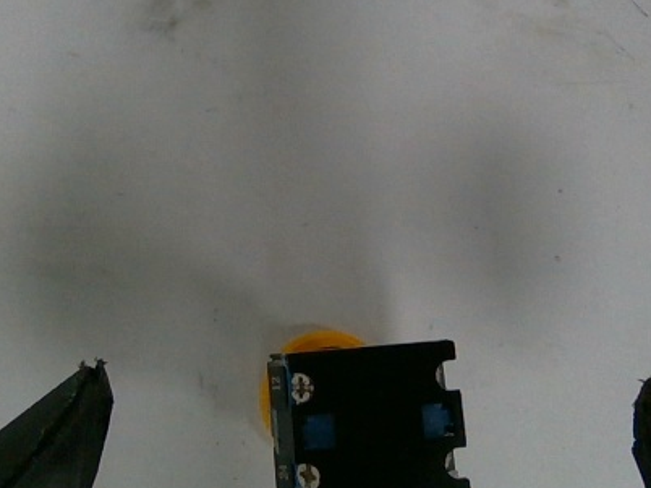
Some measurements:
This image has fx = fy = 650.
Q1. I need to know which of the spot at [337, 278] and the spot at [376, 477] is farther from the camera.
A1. The spot at [337, 278]

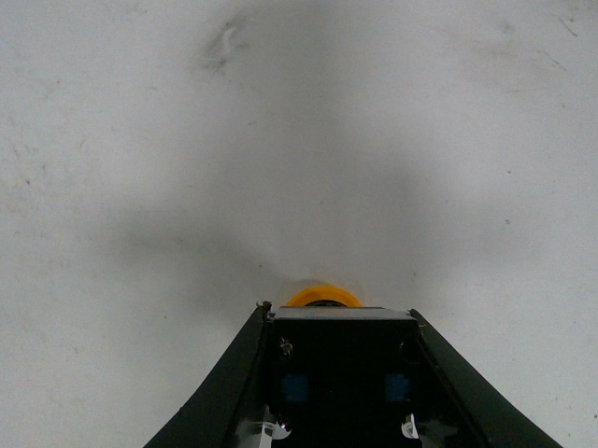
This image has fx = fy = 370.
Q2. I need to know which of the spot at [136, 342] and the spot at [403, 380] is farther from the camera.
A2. The spot at [136, 342]

